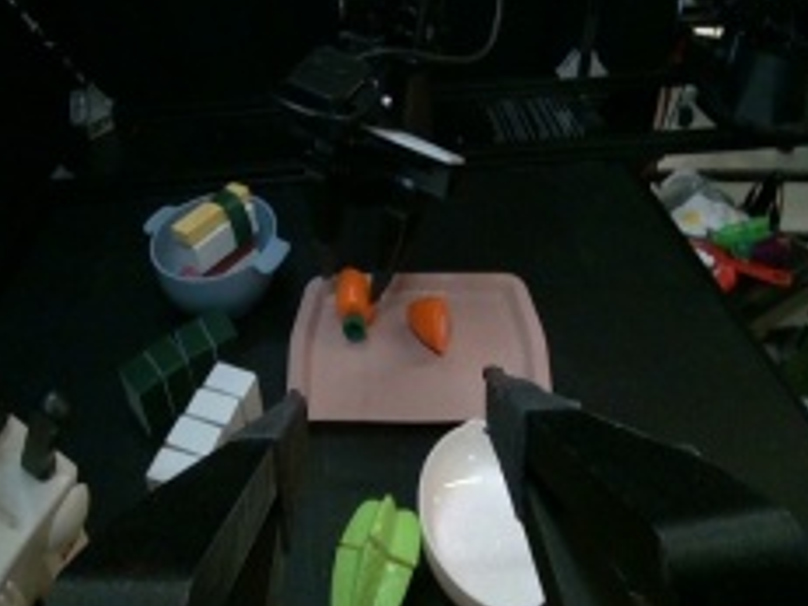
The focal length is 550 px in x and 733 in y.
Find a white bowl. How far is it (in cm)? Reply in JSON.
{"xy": [487, 516], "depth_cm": 36.9}
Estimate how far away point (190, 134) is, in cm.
76.6
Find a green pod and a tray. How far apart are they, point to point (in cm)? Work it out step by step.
Green pod: at (376, 572), depth ≈ 31.8 cm
Tray: at (410, 359), depth ≈ 47.6 cm
Offset across the image ≈ 8.9 cm
Depth offset = 47.6 − 31.8 = 15.8 cm
Distance = √(offset across the image² + depth offset²) = √(8.9² + 15.8²) = 18.1 cm
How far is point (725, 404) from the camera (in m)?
0.440
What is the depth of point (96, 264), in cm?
57.2
